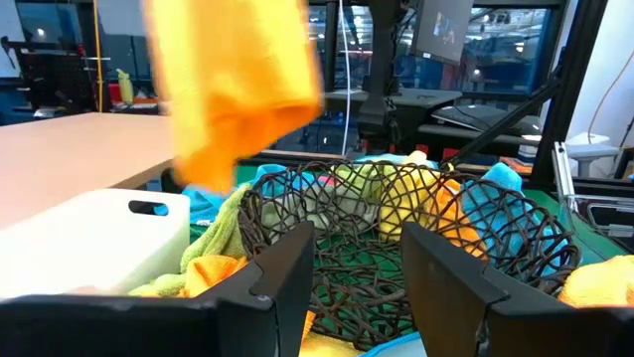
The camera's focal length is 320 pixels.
What distance is the bowl near (x=397, y=208) from the camera at?
A. 28.4 cm
B. 46.3 cm
=> B
From the camera, how far is point (x=8, y=179)?
A. 126.1 cm
B. 30.6 cm
C. 15.1 cm
D. 62.1 cm
=> D
I'd like the distance from the camera to point (x=190, y=132).
A. 18.6 cm
B. 37.0 cm
=> A
Tell me if point (x=255, y=226) is beyond 70 cm from the camera.
A. Yes
B. No
=> B
In this picture, how far from the camera is point (x=39, y=158)?
A. 75.2 cm
B. 40.7 cm
=> A
Point (x=535, y=60) — depth?
A. 151.2 cm
B. 316.4 cm
=> B
